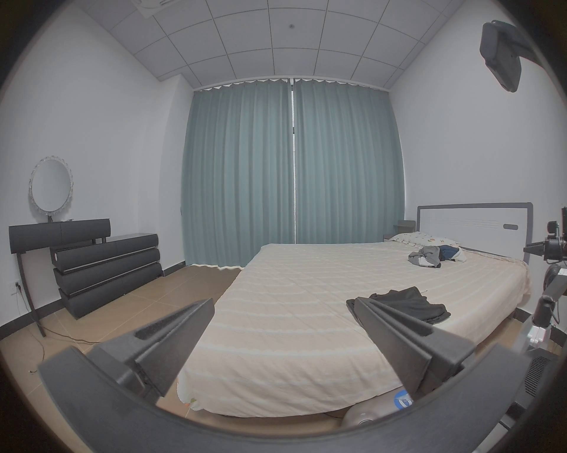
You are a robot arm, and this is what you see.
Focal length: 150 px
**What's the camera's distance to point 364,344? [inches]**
Roughly 11.6 inches.

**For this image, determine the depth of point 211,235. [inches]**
Roughly 80.5 inches.

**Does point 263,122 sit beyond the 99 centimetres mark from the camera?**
Yes.

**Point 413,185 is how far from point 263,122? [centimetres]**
Roughly 230.5 centimetres.

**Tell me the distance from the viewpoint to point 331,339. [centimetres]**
Roughly 33.2 centimetres.

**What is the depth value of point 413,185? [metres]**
Roughly 1.712 metres.

